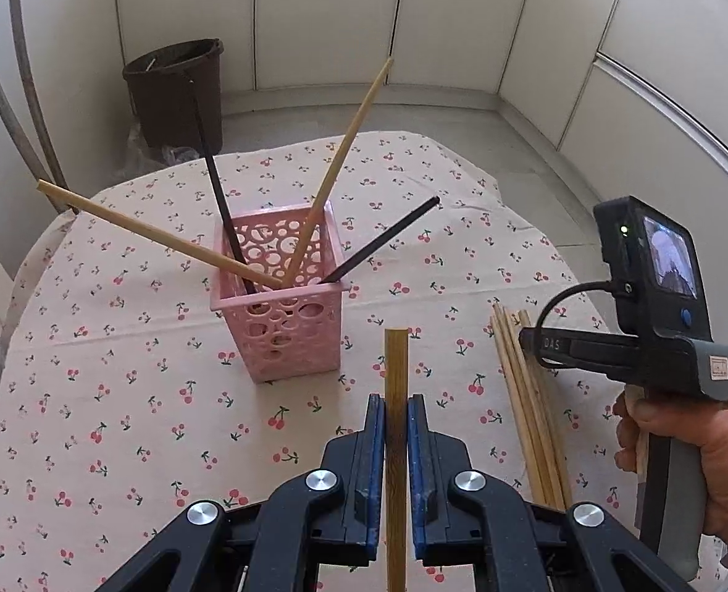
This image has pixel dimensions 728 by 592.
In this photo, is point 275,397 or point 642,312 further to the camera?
point 275,397

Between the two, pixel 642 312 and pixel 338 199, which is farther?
pixel 338 199

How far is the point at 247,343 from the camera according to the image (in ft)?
0.751

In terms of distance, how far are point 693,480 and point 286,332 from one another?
0.248m

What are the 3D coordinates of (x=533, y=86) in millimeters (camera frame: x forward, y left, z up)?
(953, -499, 648)

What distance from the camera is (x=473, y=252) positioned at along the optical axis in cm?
36.8

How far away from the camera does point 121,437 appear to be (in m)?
0.231

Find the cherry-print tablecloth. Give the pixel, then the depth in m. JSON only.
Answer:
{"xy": [108, 418], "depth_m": 0.239}

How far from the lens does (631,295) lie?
0.159 m

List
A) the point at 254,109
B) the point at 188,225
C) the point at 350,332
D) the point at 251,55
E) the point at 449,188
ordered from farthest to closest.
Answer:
the point at 254,109 > the point at 251,55 > the point at 449,188 > the point at 188,225 > the point at 350,332

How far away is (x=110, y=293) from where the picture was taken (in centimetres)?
31.1

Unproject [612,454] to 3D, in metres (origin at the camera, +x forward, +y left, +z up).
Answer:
(0.243, -0.201, -0.129)

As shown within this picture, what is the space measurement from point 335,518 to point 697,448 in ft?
0.616

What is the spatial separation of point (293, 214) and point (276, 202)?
0.158m

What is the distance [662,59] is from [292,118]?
3.279ft

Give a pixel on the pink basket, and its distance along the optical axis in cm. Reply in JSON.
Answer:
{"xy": [281, 312], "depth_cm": 21.1}

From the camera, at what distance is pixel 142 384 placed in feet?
0.857

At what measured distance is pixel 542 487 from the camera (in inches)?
8.93

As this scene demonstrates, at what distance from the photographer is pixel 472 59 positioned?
40.73 inches
